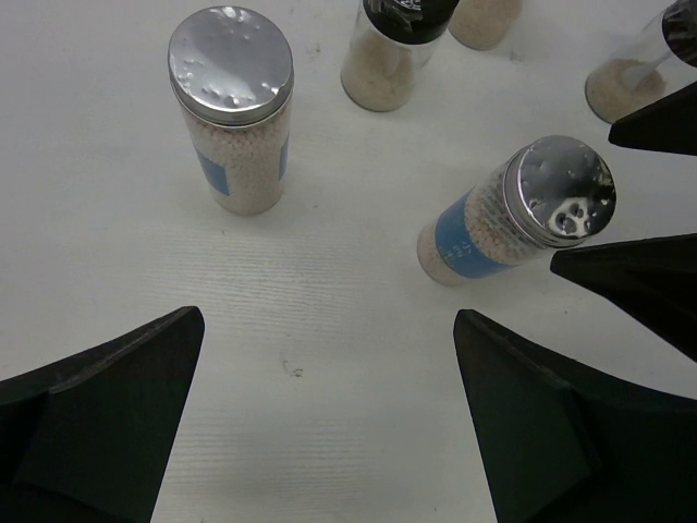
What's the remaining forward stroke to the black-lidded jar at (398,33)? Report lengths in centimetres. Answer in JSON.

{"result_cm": 21.1}

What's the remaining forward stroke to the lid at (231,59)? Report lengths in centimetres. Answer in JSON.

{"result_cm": 11.0}

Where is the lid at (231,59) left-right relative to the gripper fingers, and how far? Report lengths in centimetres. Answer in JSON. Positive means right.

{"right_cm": -4.5}

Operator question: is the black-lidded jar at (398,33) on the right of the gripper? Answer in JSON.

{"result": true}

